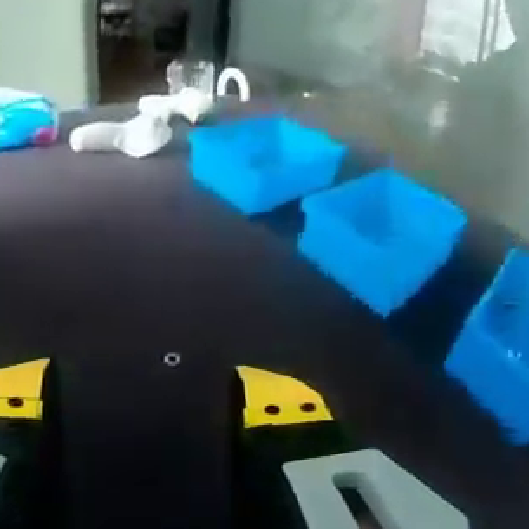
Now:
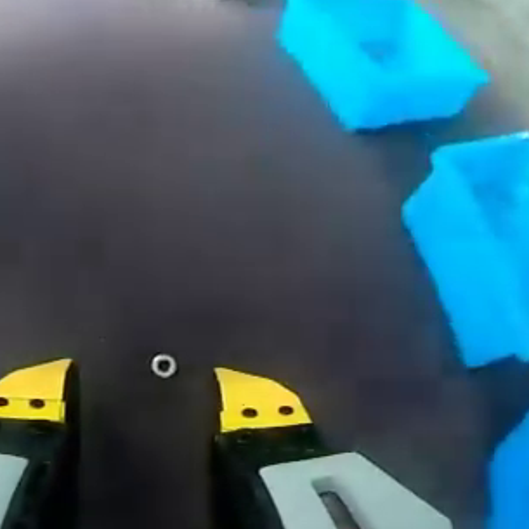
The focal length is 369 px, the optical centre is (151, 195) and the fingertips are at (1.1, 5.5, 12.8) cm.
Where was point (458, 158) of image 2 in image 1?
[324, 200]
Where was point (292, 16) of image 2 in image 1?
[196, 152]
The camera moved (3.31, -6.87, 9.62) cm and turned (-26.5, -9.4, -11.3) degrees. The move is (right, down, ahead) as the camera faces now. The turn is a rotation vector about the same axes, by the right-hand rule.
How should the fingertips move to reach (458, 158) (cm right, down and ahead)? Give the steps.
Same point in image 1: (324, 200)
Lens distortion: too large to triangulate
Estimated depth ~ 14.6 cm
Right of the camera ~ 16.5 cm
Down from the camera ~ -2.0 cm
From the fingertips = (right, down, depth) - fingertips = (16.5, -2.0, 14.6) - (1.1, 5.5, 12.8) = (15.4, -7.5, 1.8) cm
Between the fingers? no
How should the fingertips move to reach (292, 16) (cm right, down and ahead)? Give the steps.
Same point in image 1: (196, 152)
Lens distortion: too large to triangulate
Estimated depth ~ 24.2 cm
Right of the camera ~ 10.7 cm
Down from the camera ~ -13.7 cm
From the fingertips = (right, down, depth) - fingertips = (10.7, -13.7, 24.2) - (1.1, 5.5, 12.8) = (9.6, -19.2, 11.4) cm
Between the fingers? no
